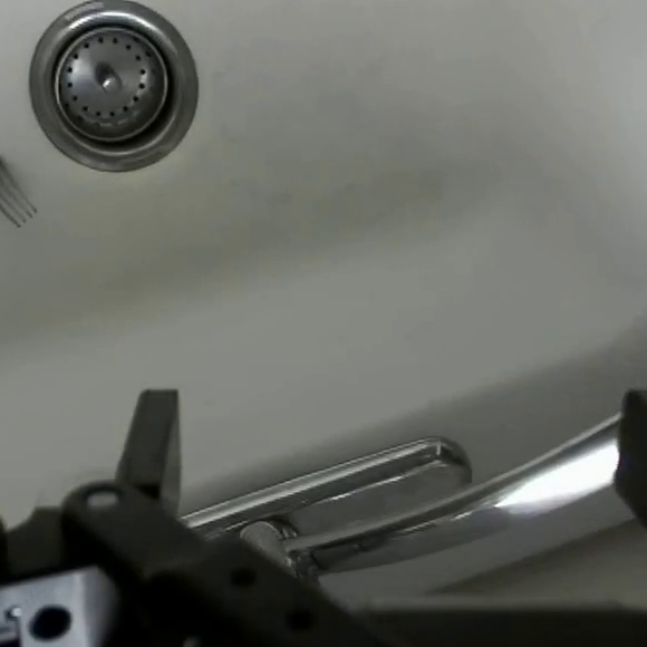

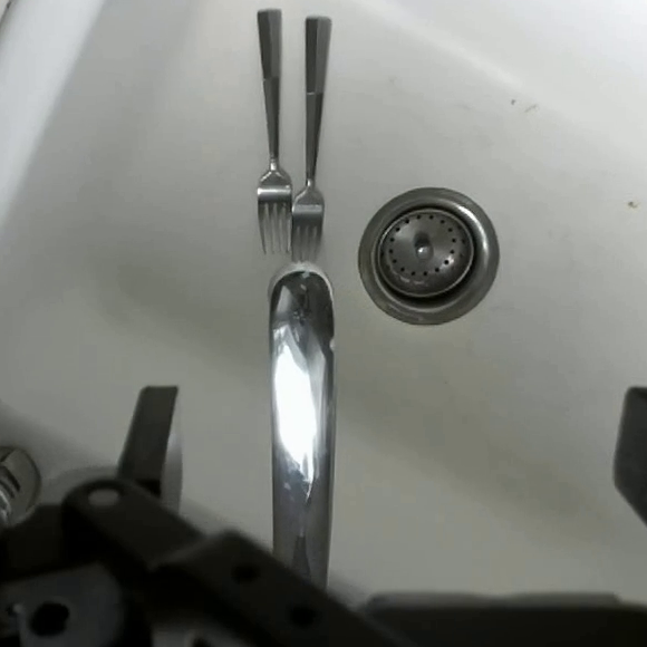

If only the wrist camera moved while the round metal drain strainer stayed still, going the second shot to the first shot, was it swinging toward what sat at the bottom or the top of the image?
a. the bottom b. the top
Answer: a. the bottom
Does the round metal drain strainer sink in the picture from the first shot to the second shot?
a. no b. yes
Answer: b. yes
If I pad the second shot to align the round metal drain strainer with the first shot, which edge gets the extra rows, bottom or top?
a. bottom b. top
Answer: a. bottom
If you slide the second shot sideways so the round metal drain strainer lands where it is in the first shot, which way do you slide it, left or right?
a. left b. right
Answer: a. left
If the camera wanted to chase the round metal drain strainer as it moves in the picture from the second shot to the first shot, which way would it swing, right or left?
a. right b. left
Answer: b. left
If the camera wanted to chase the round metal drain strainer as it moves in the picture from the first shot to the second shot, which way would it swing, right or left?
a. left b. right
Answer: b. right
